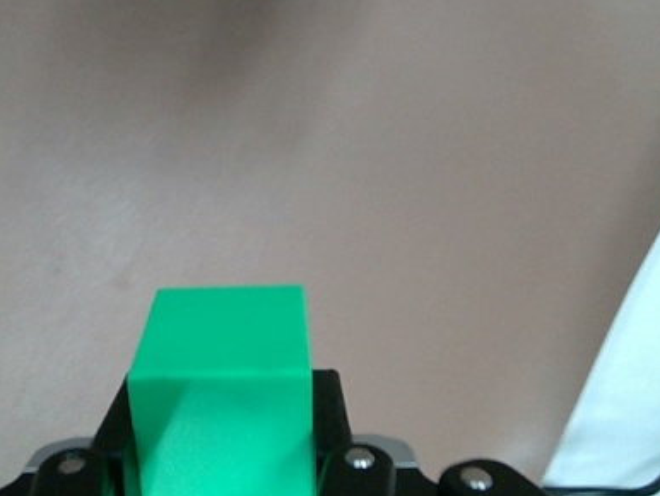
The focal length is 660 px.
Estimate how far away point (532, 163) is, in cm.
37.1
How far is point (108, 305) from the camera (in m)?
0.346
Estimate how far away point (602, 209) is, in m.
0.383
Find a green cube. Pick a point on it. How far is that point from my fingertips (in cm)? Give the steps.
Where the fingertips would meet: pixel (232, 404), depth ≈ 16.4 cm
Green cube: pixel (221, 378), depth ≈ 12.0 cm
Ahead = object depth - fingertip depth = 12.0 - 16.4 = -4.4 cm
Right of the fingertips ≈ 0.1 cm
Down from the fingertips ≈ -2.1 cm
Straight-line distance = sqrt(ahead^2 + right^2 + down^2) = sqrt((-4.4)^2 + 0.1^2 + (-2.1)^2) = 4.9 cm
